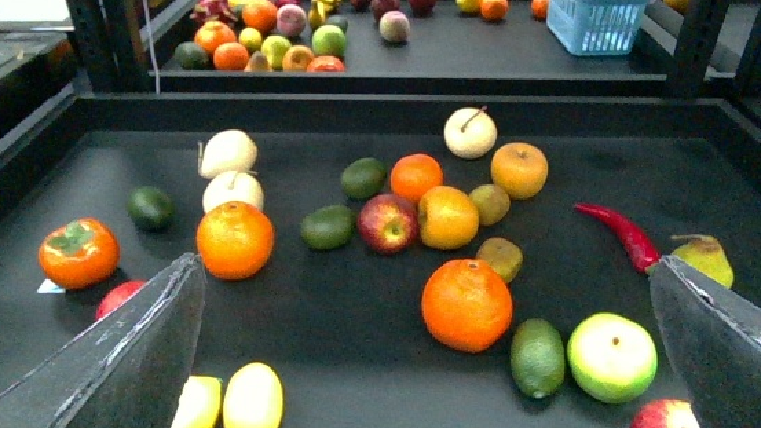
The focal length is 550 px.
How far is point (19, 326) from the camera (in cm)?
62.4
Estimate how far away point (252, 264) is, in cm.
66.4
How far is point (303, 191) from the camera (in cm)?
84.0
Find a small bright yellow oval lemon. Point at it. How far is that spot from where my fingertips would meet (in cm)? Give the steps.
Where the fingertips would meet: at (421, 275), depth ≈ 10.0 cm
Small bright yellow oval lemon: at (252, 403), depth ≈ 49.2 cm
Ahead = object depth − fingertip depth = 49.2 − 10.0 = 39.2 cm
Right of the fingertips ≈ -12.2 cm
Down from the fingertips ≈ 20.4 cm
Straight-line distance = √(ahead² + right² + down²) = √(39.2² + (-12.2)² + 20.4²) = 45.8 cm
